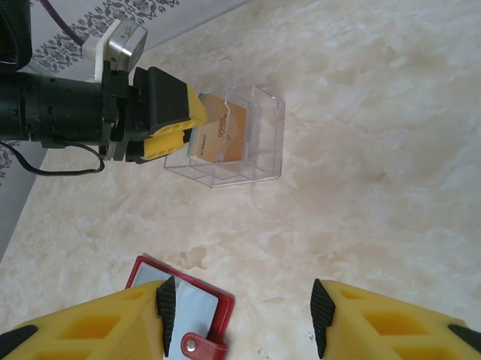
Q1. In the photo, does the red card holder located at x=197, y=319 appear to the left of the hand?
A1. Yes

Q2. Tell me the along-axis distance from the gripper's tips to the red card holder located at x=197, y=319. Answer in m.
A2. 0.144 m

